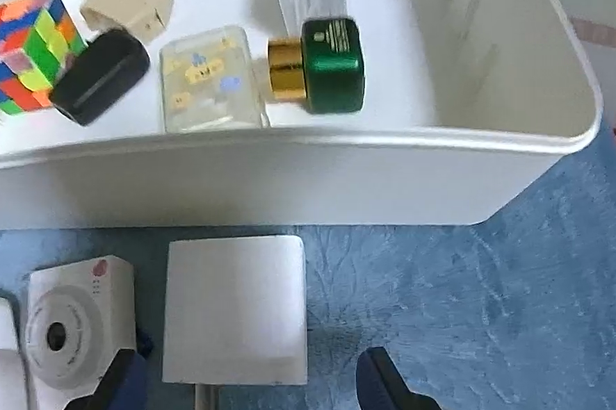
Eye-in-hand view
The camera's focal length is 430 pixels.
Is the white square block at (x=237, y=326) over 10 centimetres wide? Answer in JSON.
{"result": false}
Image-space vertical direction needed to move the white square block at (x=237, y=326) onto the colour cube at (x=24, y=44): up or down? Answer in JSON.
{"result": "up"}
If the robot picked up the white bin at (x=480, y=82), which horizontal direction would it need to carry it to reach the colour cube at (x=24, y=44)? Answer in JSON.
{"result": "left"}
